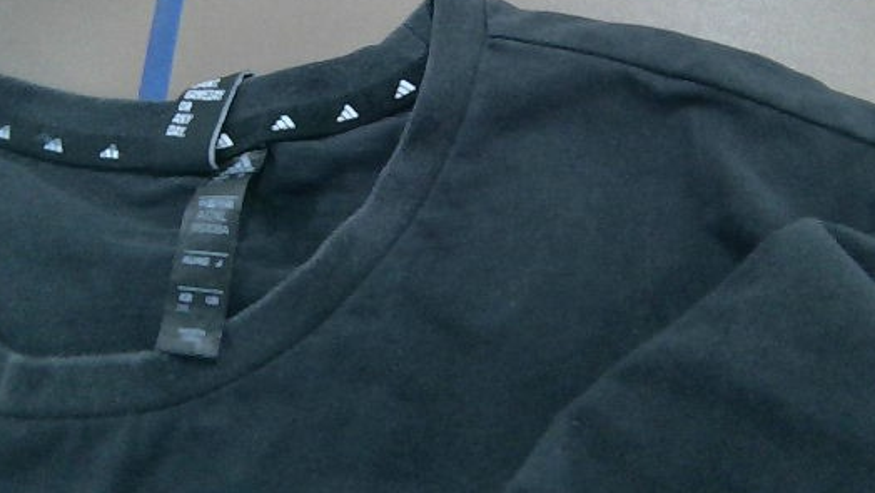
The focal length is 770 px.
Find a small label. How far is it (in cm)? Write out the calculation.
Location: (196, 304)
Edge pixels: (183, 354), (229, 164)
Size in pixels = √((229 − 183)² + (354 − 164)²) = 195 px
True size ≈ 5.7 cm
Distance from the camera = focal length × true size ÷ size in pixels = 770 × 5.7 ÷ 195 = 22.5 cm
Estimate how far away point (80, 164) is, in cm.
24.4
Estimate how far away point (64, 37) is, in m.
0.270
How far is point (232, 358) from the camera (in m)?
0.203
